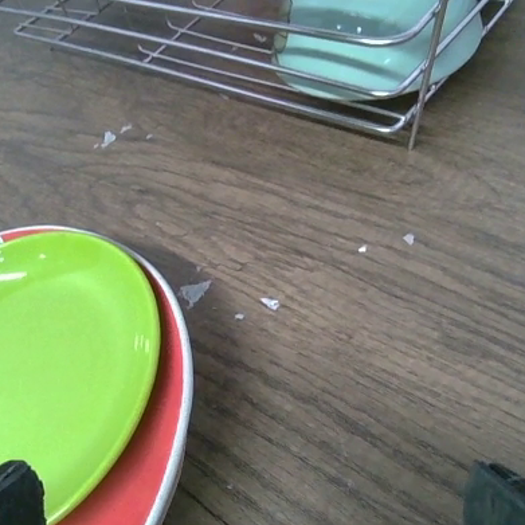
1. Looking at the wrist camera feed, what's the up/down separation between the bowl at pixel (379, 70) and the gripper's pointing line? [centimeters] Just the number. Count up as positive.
+6.8
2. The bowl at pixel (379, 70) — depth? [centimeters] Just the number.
26.3
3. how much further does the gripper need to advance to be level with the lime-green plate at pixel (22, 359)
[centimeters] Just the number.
13.6
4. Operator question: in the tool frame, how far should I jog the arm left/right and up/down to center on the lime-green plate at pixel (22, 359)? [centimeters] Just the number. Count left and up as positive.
(+10.6, -5.3)
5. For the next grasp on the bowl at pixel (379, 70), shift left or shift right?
right
